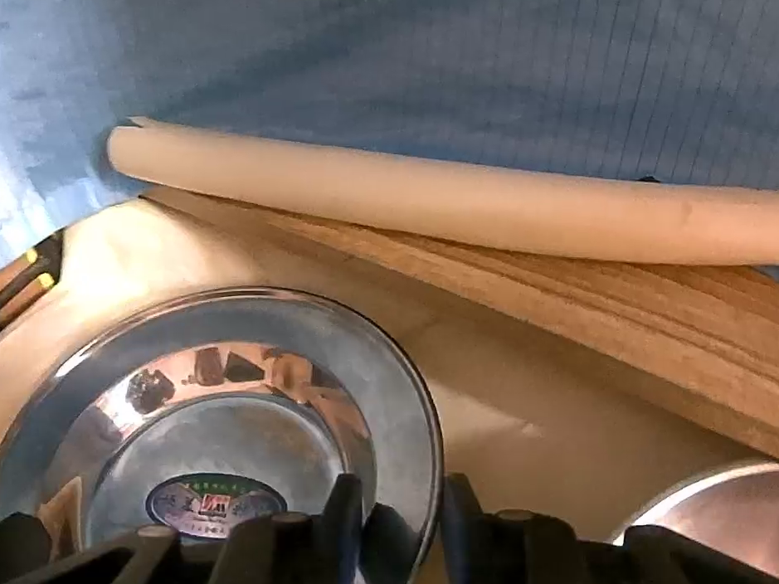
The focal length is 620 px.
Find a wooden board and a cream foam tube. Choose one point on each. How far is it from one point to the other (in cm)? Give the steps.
Wooden board: at (723, 332), depth ≈ 13.1 cm
Cream foam tube: at (474, 207), depth ≈ 14.5 cm
Offset across the image ≈ 6.6 cm
Depth offset = 14.5 − 13.1 = 1.4 cm
Distance = √(offset across the image² + depth offset²) = √(6.6² + 1.4²) = 6.7 cm
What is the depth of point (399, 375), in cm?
16.4
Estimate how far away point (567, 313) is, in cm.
14.3
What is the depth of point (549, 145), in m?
0.167
